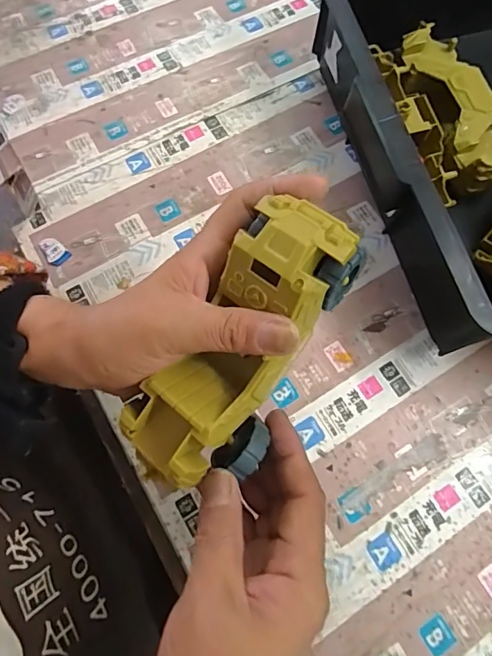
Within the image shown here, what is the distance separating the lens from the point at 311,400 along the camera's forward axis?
38.3 cm

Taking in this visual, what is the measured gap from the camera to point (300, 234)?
0.23 metres

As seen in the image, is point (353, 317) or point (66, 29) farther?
point (66, 29)

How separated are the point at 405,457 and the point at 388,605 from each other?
100 mm

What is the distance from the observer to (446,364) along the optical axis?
397 mm

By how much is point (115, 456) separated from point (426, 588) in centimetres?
24.5

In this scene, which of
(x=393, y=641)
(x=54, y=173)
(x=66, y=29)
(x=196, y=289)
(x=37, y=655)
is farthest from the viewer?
(x=66, y=29)

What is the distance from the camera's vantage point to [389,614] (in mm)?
348

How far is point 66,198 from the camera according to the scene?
0.42 metres

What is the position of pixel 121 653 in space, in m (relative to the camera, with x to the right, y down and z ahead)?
(-0.082, 0.210, 0.327)

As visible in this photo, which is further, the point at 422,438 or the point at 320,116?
the point at 320,116

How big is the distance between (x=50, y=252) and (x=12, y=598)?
25.5 cm

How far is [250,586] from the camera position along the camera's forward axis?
0.767 feet

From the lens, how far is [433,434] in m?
0.38

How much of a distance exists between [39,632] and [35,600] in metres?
0.02

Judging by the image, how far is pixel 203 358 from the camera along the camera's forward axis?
0.906ft

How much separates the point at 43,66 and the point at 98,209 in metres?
0.19

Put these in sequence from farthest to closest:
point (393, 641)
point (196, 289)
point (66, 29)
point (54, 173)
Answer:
1. point (66, 29)
2. point (54, 173)
3. point (393, 641)
4. point (196, 289)

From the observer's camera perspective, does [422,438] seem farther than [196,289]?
Yes

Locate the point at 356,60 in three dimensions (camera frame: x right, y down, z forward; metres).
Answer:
(0.085, -0.208, 0.347)

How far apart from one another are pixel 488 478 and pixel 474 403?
0.06 meters

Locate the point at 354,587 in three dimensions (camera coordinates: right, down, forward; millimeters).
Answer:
(76, 180, 351)

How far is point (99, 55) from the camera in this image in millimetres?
471
